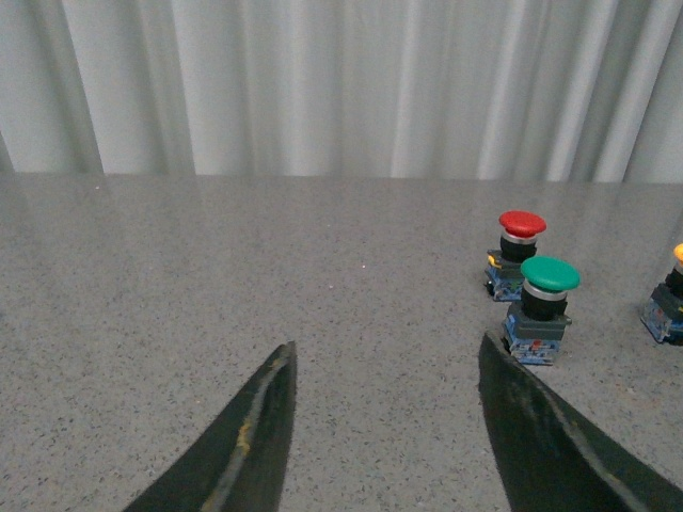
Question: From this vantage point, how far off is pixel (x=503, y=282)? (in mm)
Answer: Approx. 375 mm

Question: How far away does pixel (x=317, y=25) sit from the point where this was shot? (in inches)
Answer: Approx. 23.3 in

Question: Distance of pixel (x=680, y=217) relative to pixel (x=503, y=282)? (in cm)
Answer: Approx. 37.0 cm

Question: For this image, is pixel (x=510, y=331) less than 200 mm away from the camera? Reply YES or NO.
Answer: NO

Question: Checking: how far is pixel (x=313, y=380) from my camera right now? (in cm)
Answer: Approx. 29.8 cm

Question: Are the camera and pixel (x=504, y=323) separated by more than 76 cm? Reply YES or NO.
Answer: NO

